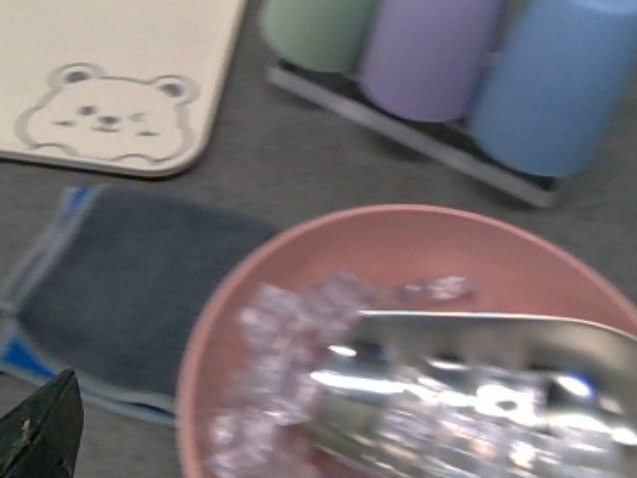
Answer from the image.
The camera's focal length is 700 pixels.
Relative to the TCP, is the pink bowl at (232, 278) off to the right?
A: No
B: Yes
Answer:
A
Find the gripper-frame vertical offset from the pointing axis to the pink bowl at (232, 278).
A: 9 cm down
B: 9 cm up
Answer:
A
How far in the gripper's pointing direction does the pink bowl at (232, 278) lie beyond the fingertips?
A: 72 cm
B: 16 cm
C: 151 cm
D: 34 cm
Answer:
B
